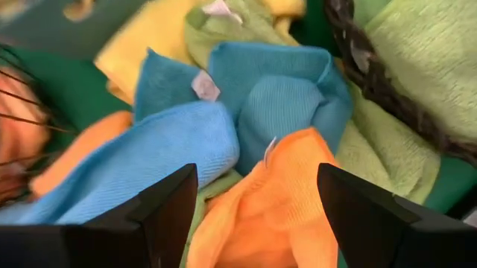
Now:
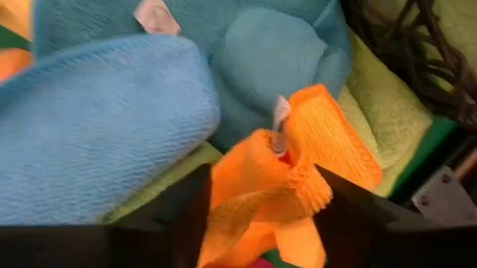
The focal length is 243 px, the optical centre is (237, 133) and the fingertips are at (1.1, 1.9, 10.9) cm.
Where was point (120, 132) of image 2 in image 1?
[178, 162]
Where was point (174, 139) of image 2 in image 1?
[208, 166]
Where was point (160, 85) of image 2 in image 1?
[202, 134]
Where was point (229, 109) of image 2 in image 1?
[251, 145]
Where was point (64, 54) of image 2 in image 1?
[150, 117]
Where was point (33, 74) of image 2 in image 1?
[132, 131]
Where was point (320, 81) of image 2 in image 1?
[316, 124]
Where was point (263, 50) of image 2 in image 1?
[273, 104]
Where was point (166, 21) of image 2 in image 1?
[211, 88]
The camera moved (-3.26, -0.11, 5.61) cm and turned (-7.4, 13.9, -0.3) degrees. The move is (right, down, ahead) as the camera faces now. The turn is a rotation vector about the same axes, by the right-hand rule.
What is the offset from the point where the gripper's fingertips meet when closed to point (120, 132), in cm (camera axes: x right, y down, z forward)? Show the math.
Match in image 1: (178, 162)
Lens distortion: small
With the camera's turn undone = (178, 162) rotated by (7.4, -13.9, 0.3) degrees = (111, 131)
Shift in x = 111 - 120 = -9 px, too small to triangulate
Estimated depth ≈ 9.9 cm
Right of the camera = (x - centre x) · depth / focal length = (120 - 237) · 9.9 / 243 = -4.8 cm
Down from the camera = (y - centre y) · depth / focal length = (132 - 133) · 9.9 / 243 = 0.0 cm
Offset = (right, down, depth) - fingertips = (-4.8, 0.0, 9.9) - (1.1, 1.9, 10.9) = (-5.9, -1.9, -1.0) cm
If I closed now, would that point be between the fingertips? no
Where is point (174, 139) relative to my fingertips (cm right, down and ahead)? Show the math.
Match in image 1: (208, 166)
Lens distortion: small
With the camera's turn undone = (208, 166) rotated by (7.4, -13.9, 0.3) degrees = (146, 135)
Shift in x = 146 - 174 = -28 px
Pixels from centre = 146 - 237 = -91 px
Depth = (focal length · move right - pixels from centre · move ahead) / shift = (243 · (-3.26) - (-91) · 5.61) / (-28) = (-792.18 - (-510.51)) / (-28) = -281.67 / (-28) = 10.1 cm
Right of the camera = (x - centre x) · depth / focal length = (174 - 237) · 10.1 / 243 = -2.6 cm
Down from the camera = (y - centre y) · depth / focal length = (139 - 133) · 10.1 / 243 = 0.2 cm
Offset = (right, down, depth) - fingertips = (-2.6, 0.2, 10.1) - (1.1, 1.9, 10.9) = (-3.7, -1.7, -0.8) cm
If I closed now, would that point be between the fingertips? no
